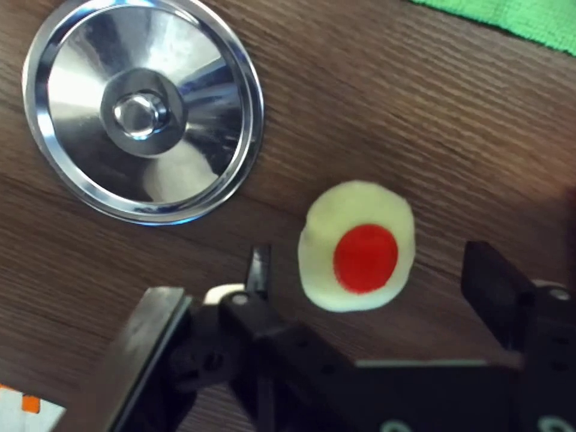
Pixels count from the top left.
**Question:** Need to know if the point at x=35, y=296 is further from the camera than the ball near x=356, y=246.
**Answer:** yes

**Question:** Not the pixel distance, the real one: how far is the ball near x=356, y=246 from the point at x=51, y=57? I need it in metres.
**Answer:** 0.144 m or so.

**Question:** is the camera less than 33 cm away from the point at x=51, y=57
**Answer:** yes

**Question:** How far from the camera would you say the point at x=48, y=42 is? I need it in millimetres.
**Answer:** It's roughly 178 mm from the lens.

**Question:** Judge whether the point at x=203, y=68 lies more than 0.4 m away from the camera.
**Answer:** no

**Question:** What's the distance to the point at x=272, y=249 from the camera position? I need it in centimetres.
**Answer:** Around 20.6 cm.

